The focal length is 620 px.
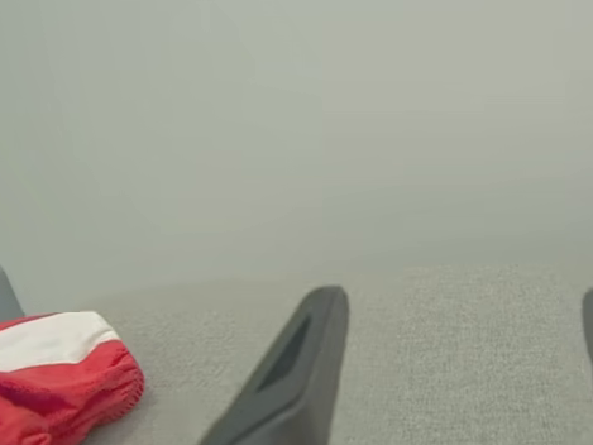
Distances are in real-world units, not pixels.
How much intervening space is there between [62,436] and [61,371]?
3.5cm

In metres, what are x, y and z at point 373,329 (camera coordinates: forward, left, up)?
(0.375, -0.045, -0.064)

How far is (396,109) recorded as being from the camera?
0.699m

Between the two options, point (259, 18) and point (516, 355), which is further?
point (259, 18)

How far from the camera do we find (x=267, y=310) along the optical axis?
0.437 meters

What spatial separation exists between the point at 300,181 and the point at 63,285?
377mm

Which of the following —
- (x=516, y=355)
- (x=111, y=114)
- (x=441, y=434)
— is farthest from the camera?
(x=111, y=114)

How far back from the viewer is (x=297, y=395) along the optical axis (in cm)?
8.3

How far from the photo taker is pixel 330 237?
31.08 inches

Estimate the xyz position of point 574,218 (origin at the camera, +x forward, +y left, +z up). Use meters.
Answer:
(0.677, -0.319, 0.008)

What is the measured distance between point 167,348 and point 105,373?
0.086m

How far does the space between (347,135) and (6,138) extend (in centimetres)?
41.7

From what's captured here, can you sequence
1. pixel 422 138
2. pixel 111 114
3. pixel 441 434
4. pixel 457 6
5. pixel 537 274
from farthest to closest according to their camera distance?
pixel 111 114
pixel 422 138
pixel 457 6
pixel 537 274
pixel 441 434

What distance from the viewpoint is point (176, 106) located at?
0.783m

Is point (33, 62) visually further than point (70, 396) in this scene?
Yes

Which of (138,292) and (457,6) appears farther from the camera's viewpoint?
(457,6)

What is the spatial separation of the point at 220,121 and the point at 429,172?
0.803ft

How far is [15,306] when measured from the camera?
98.1 centimetres

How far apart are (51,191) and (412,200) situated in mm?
453

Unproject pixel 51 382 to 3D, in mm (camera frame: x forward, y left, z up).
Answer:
(319, 108, -74)

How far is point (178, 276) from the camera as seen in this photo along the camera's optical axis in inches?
34.71

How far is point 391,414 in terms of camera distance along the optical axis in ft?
0.966

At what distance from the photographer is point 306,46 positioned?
2.310 feet
